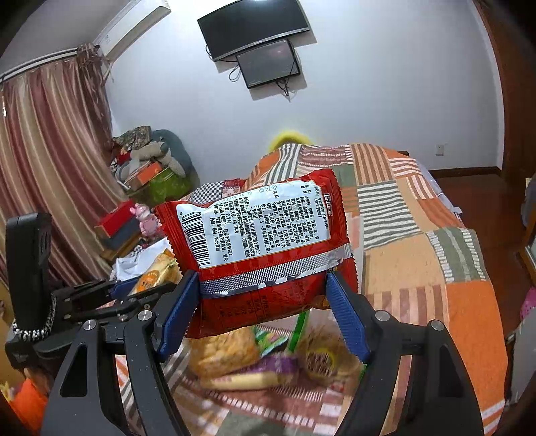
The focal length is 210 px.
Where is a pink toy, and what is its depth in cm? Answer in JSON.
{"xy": [149, 224], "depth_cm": 105.2}
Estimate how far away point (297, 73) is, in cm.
109.4
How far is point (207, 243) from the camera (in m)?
0.105
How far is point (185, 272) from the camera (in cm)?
10.7
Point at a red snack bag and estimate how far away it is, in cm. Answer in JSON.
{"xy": [263, 249], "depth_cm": 10.5}
